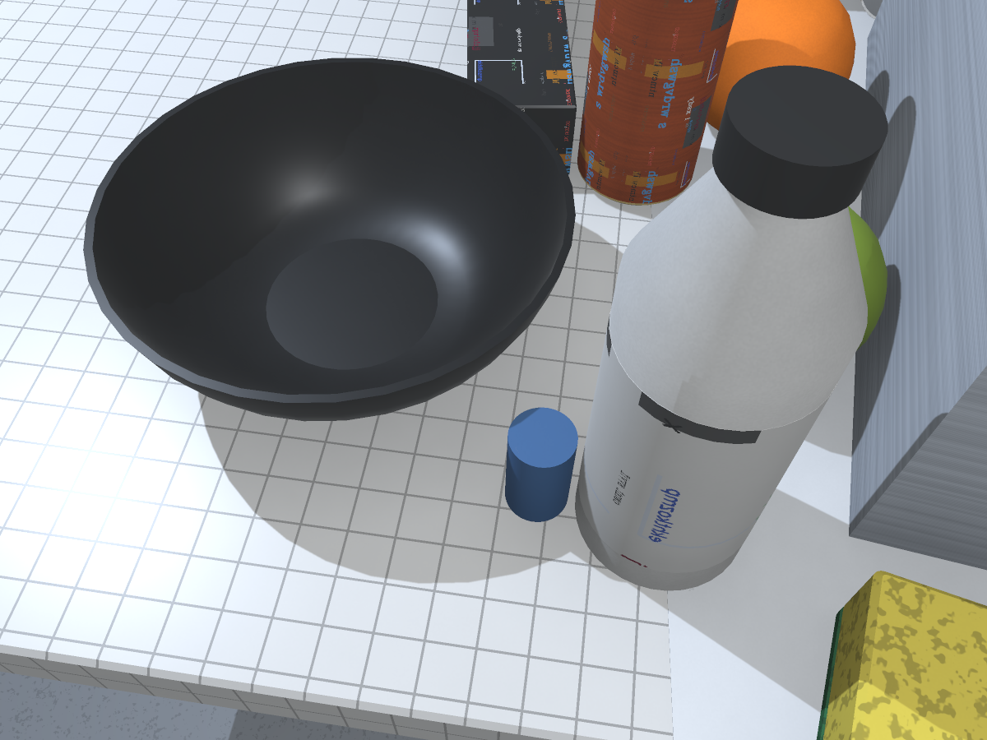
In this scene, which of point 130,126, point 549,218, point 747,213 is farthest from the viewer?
point 130,126

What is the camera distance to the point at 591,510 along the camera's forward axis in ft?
0.895

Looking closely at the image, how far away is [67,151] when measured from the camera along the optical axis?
0.403 metres

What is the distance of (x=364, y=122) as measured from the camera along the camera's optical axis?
36.6 cm

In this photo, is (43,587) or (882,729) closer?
(882,729)

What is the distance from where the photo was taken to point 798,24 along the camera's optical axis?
1.174ft

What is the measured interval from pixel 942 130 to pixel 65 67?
40.5 cm

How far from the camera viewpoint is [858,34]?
46.5 centimetres

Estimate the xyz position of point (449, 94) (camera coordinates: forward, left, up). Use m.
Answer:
(0.351, 0.018, 0.112)

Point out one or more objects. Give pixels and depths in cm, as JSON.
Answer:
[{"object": "cylinder", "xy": [539, 464], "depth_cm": 26.6}]

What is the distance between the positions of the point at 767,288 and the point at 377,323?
193mm

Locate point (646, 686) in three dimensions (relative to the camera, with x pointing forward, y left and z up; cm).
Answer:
(26.5, -4.7, -9.7)

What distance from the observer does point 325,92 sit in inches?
14.12

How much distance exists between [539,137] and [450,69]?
0.462ft

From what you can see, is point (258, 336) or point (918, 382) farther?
point (258, 336)

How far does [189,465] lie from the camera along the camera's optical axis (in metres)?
0.307

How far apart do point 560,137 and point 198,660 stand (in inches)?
9.96

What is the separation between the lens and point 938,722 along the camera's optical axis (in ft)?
0.740
